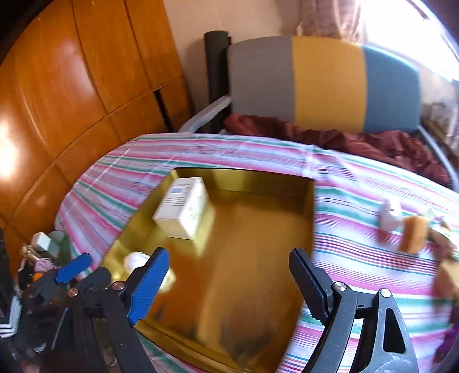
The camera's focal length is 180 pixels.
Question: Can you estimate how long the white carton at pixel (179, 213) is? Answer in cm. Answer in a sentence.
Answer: It measures roughly 10.7 cm.

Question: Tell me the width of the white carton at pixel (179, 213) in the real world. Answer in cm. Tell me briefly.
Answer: Something like 7.2 cm.

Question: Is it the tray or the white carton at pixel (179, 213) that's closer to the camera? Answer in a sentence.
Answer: That would be the tray.

